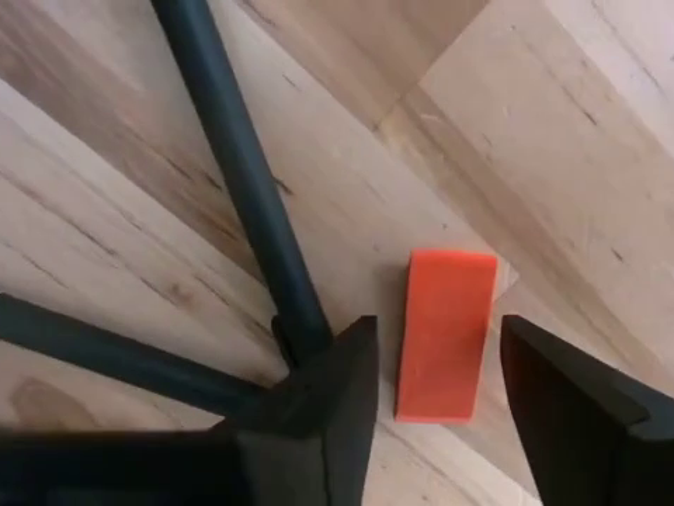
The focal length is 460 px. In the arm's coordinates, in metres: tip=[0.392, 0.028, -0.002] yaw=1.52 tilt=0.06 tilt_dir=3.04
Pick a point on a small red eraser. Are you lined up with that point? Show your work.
Small red eraser: pixel (447, 335)
Going straight down, the gripper lands at: (447, 330)
Gap right in the picture ≈ 0.000 m
Gap up in the picture ≈ -0.002 m
Picture right, in the arm's axes = (cos(yaw), sin(yaw)) = (cos(1.52), sin(1.52)) = (0.051, 0.999)
Picture up, in the arm's axes = (-sin(yaw), cos(yaw)) = (-0.999, 0.051)
Move = gap right × picture right + gap up × picture up = 0.000 × (0.051, 0.999) + (-0.002) × (-0.999, 0.051) = (0.002, 0.000) m
New position = tip + move = (0.392, 0.028) + (0.002, 0.000) = (0.394, 0.028) m
Length of the move = √(0.002² + 0.000²) = 0.002 m
Lined up (within 0.02 m)? 0.002 < 0.02, so yes
